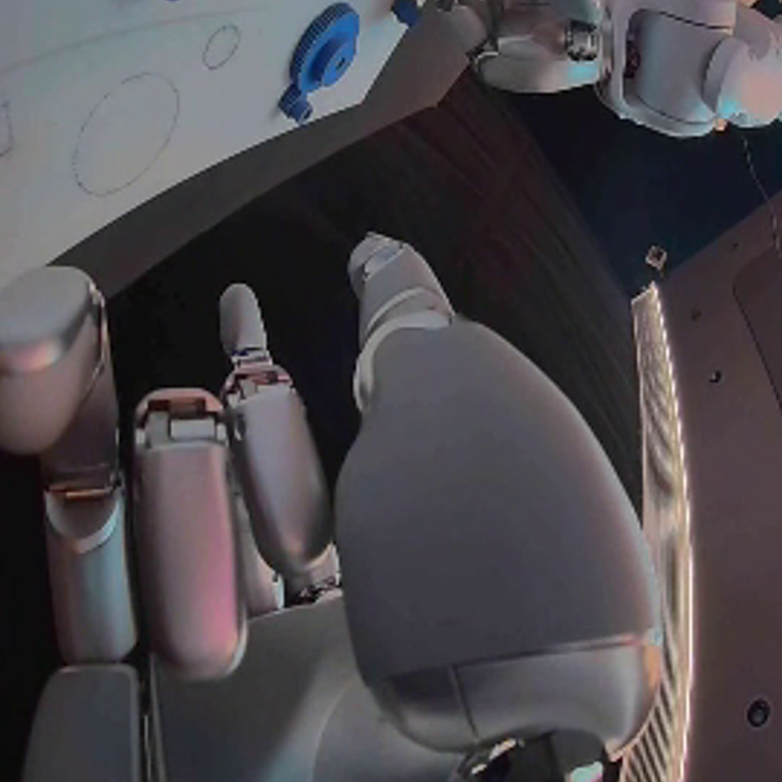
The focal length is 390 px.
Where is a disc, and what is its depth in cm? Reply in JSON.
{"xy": [322, 53], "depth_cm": 23.3}
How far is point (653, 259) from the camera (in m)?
2.090
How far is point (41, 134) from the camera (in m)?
0.117
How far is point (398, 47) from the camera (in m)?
0.374
